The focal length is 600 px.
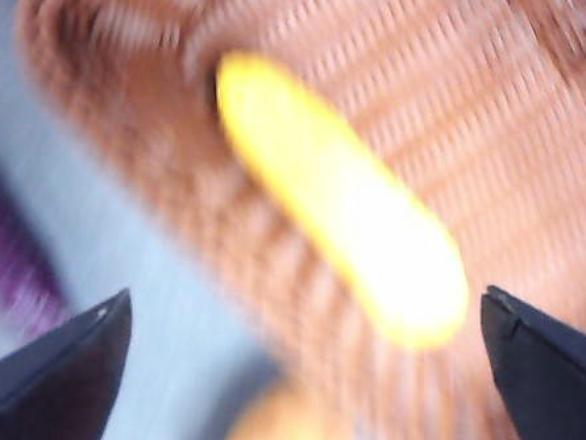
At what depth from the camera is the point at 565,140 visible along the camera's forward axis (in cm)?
29.3

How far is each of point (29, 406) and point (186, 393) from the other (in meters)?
0.246

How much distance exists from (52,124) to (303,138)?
14.7 centimetres

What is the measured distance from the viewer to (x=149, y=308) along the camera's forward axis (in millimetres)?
333

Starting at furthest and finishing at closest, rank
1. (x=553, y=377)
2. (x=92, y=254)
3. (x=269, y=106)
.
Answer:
(x=92, y=254) → (x=269, y=106) → (x=553, y=377)

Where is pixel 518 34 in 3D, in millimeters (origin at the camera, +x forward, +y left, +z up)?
(284, -109, 90)

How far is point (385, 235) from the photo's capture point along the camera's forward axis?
271 millimetres

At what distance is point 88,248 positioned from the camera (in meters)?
0.327

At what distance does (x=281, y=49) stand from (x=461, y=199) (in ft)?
0.376

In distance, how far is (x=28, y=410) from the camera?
97 millimetres

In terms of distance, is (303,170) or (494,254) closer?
(303,170)

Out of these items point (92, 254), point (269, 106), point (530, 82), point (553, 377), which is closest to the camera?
point (553, 377)

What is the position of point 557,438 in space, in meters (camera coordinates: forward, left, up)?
(0.108, -0.047, -0.039)

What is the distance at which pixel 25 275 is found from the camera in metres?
0.299

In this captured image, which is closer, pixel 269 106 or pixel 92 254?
pixel 269 106

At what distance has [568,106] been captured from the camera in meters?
0.289

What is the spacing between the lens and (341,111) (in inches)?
11.25

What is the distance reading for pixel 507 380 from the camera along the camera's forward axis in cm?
12.7

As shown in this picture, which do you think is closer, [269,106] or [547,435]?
[547,435]

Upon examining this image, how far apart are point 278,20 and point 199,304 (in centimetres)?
16.1

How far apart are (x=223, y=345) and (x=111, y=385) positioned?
0.701ft

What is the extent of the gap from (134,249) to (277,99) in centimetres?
12.7

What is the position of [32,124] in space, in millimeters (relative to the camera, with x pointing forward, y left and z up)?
(322, 139, 51)
